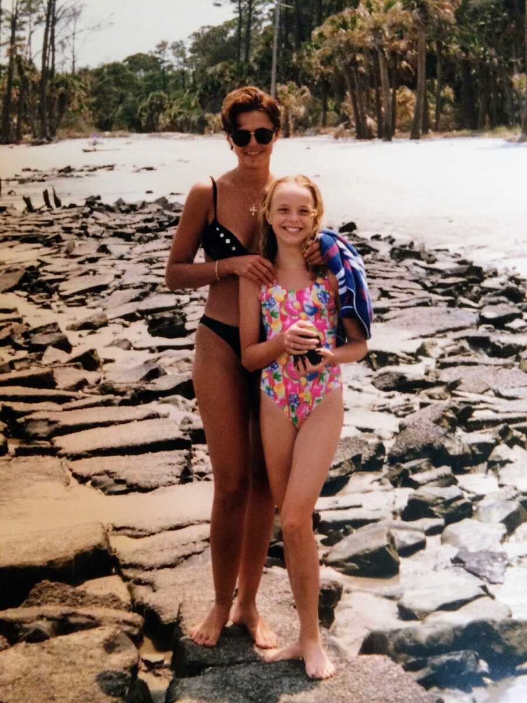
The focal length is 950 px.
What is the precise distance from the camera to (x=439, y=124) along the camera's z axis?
4291 cm

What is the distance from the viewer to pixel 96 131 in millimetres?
62562

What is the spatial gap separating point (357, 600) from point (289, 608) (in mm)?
574

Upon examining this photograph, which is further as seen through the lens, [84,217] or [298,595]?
[84,217]

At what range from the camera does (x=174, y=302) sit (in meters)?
10.0

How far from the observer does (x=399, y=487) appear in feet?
16.8

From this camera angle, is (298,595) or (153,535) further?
(153,535)

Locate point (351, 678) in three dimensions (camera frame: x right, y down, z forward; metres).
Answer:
(0.27, 0.99, 2.88)

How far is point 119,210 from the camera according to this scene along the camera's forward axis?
63.9 ft

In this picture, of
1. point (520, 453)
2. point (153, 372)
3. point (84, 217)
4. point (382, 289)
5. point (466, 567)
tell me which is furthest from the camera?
point (84, 217)

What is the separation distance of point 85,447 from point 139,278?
6.30 meters

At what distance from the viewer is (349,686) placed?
2.84 metres

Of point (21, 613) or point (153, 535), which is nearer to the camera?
point (21, 613)

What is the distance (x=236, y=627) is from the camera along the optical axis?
10.6ft

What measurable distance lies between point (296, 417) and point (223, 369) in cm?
31

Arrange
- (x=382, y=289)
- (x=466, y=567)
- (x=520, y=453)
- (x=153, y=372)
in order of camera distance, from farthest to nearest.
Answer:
1. (x=382, y=289)
2. (x=153, y=372)
3. (x=520, y=453)
4. (x=466, y=567)

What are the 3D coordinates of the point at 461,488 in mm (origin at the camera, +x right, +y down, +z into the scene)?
(1042, 724, 5012)

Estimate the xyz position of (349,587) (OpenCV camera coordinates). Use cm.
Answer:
(36, 98, 395)

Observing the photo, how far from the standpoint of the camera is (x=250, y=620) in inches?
127

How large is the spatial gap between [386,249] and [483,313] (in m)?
4.46

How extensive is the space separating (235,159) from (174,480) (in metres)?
25.4

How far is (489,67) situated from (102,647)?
141 feet

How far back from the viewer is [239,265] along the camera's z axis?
2.99m
